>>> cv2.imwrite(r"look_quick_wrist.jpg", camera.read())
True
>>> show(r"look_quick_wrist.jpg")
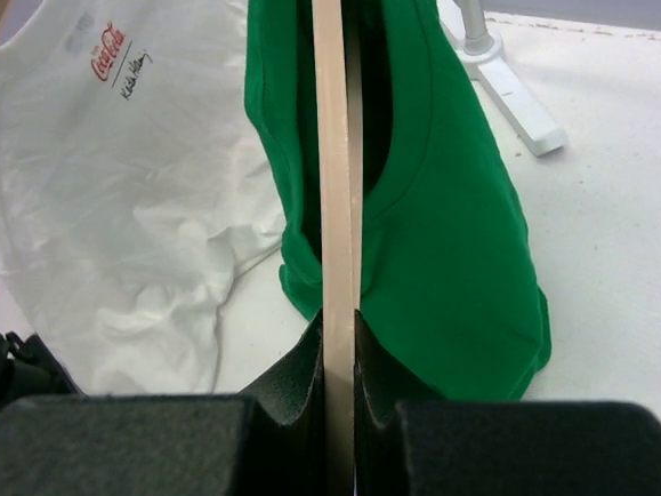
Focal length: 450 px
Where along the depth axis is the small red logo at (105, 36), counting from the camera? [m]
Approx. 0.456m.
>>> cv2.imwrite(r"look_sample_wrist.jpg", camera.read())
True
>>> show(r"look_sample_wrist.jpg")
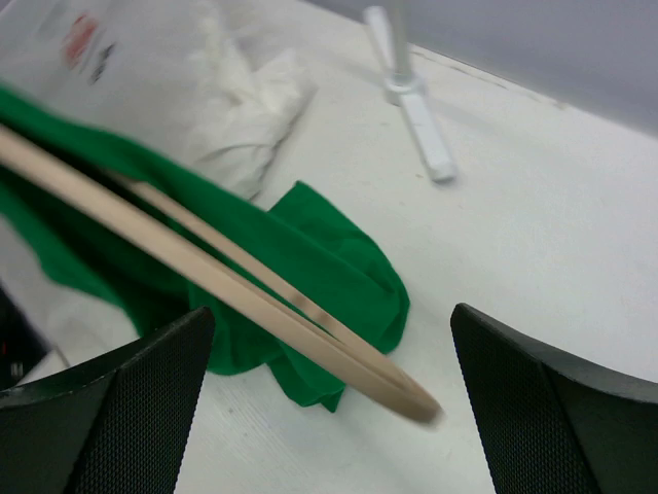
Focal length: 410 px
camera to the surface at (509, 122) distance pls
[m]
Approx. 0.551m.
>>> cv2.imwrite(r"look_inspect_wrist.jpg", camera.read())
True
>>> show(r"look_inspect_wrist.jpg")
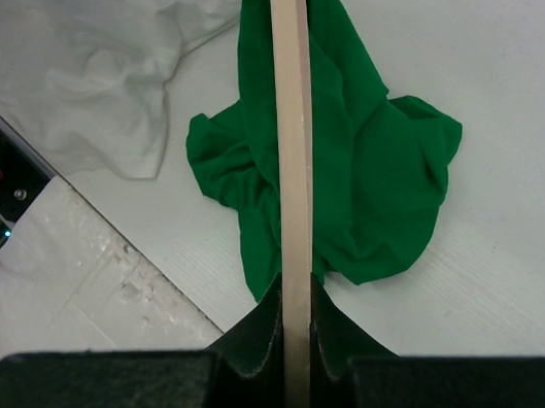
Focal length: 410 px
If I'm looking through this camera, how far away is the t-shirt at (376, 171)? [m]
Approx. 0.377m.
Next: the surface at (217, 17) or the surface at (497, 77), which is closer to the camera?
The surface at (497, 77).
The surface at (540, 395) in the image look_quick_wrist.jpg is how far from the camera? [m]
Approx. 0.352m.
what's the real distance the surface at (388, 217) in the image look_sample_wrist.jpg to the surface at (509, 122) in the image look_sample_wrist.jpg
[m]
Approx. 0.217m.
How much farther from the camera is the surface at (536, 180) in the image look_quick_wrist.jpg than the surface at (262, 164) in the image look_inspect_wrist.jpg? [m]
0.071m.
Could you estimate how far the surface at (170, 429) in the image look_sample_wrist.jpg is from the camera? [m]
Approx. 0.110m.
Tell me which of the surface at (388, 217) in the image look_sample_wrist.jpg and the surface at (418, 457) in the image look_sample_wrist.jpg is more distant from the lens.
The surface at (388, 217) in the image look_sample_wrist.jpg.
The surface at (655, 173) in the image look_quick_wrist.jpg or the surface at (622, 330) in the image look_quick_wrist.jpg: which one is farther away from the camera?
The surface at (655, 173) in the image look_quick_wrist.jpg.
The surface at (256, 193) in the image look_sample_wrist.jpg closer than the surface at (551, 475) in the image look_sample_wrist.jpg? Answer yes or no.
No.
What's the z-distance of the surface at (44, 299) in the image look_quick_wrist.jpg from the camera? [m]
Approx. 0.435m.
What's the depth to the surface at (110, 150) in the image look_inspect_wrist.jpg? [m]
Approx. 0.485m.
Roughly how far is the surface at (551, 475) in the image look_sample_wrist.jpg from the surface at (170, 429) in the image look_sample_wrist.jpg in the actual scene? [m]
Approx. 0.094m.
